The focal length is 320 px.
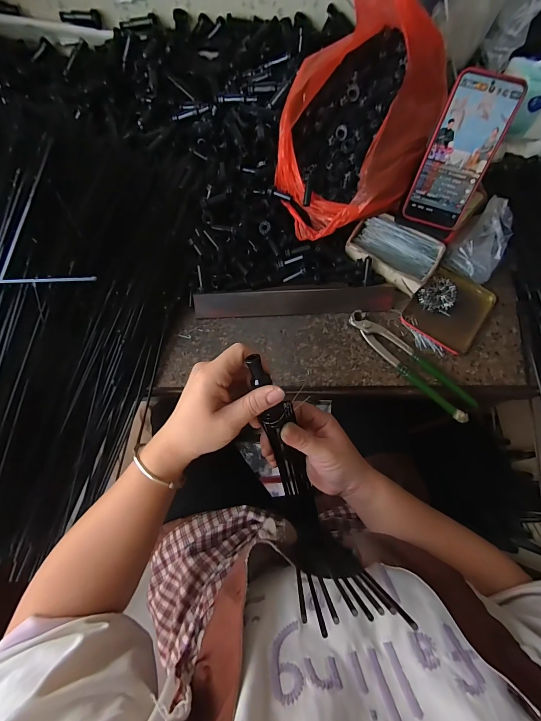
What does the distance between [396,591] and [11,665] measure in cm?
28.1

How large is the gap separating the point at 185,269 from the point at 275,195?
176mm

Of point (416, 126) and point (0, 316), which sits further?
point (416, 126)

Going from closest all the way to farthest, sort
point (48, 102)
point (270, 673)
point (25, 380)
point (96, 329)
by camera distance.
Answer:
point (270, 673) < point (25, 380) < point (96, 329) < point (48, 102)

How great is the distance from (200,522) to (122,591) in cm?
22.3

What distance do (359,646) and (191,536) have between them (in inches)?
13.83

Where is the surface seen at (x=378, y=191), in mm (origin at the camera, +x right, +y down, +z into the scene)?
(144, -225, 425)

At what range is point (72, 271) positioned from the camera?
0.402 metres

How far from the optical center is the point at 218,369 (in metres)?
0.266

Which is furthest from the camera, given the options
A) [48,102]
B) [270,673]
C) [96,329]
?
[48,102]

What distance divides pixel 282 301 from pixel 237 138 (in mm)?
261

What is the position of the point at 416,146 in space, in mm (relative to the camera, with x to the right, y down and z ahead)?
(195, -285, 426)

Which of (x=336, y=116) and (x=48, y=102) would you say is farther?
(x=48, y=102)

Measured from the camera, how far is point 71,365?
0.399m

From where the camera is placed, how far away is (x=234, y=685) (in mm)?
186

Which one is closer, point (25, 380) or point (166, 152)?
point (25, 380)

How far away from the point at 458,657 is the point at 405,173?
0.497 m

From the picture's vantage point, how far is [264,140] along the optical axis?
1.567 ft

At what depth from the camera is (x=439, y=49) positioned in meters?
0.407

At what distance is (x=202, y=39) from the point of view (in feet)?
1.952

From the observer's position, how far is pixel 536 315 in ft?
1.470

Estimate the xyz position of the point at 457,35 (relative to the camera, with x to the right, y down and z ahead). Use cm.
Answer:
(29.3, -51.1, 50.2)

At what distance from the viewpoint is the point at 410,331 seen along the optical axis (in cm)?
46.5
